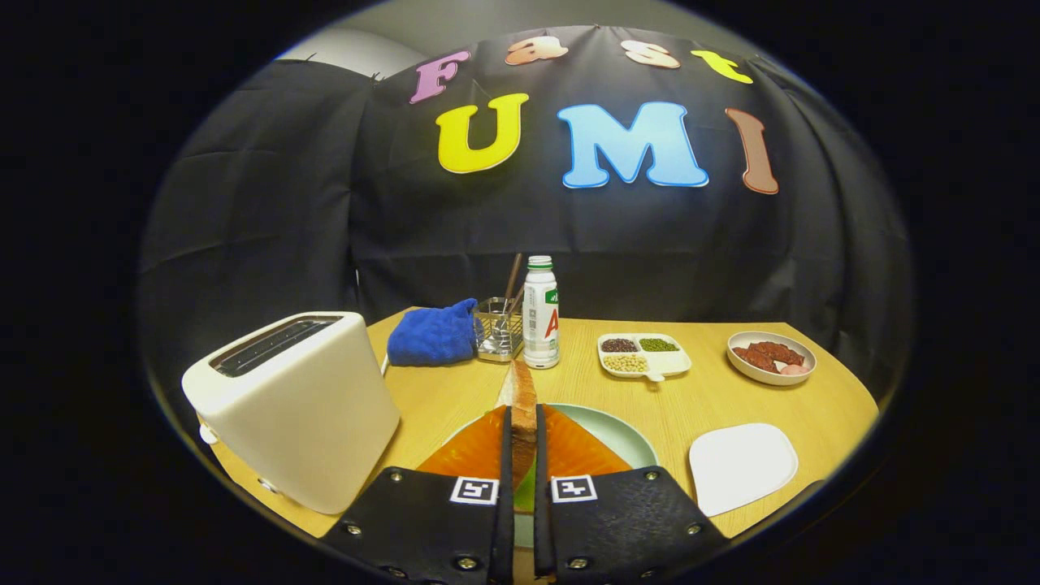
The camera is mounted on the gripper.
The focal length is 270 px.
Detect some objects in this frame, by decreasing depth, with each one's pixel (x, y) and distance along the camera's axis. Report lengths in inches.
1. yellow letter: [454, 152], 25.8 in
2. blue letter: [658, 127], 18.2 in
3. wire utensil basket: [500, 340], 17.6 in
4. blue towel: [424, 336], 16.8 in
5. white bottle: [540, 305], 15.7 in
6. white divided dish: [661, 365], 15.4 in
7. light green plate: [621, 438], 8.9 in

